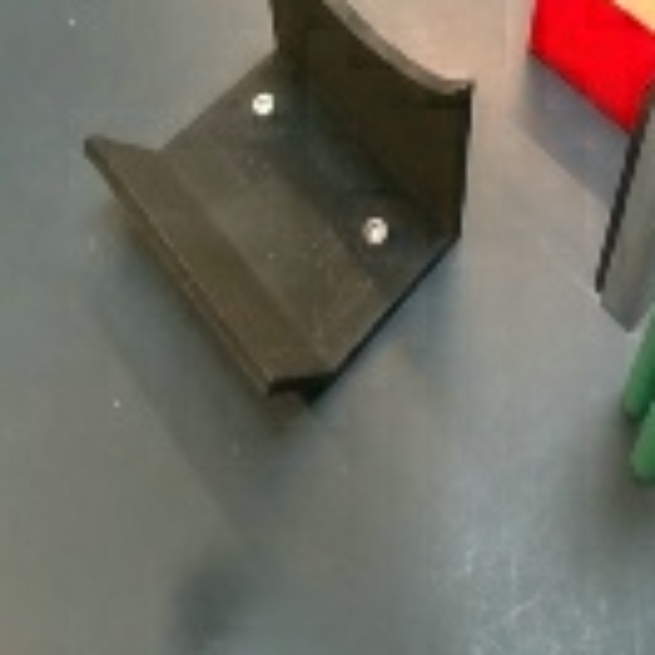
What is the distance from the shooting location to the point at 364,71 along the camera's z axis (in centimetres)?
31.9

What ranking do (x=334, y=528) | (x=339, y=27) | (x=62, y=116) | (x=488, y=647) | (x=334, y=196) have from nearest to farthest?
(x=488, y=647) → (x=334, y=528) → (x=339, y=27) → (x=334, y=196) → (x=62, y=116)

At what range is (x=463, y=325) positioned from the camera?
320 mm

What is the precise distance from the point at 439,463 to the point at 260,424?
7.1cm

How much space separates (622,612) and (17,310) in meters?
0.257

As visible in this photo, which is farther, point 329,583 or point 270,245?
point 270,245

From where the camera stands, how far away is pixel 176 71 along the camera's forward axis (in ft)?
1.266

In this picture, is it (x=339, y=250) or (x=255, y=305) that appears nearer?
(x=255, y=305)

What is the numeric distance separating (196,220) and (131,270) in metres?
0.035

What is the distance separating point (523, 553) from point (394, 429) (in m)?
0.060

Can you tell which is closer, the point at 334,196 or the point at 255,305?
the point at 255,305

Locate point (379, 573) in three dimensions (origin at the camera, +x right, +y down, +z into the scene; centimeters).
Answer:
(1.9, 6.6, 28.5)

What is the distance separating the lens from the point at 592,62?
0.345m

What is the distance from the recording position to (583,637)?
271mm

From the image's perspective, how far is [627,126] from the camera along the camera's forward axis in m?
0.348

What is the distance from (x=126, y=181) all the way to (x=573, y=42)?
20.6cm

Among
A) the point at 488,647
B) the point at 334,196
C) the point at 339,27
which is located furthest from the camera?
the point at 334,196

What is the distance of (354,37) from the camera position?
0.311m

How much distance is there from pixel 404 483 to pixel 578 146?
0.149 metres

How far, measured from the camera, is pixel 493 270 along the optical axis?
0.329m

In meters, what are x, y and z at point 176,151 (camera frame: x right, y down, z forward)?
(-0.068, -0.061, 0.357)

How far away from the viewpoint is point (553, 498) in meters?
0.289

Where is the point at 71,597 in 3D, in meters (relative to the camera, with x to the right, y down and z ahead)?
(-0.089, 0.071, 0.293)
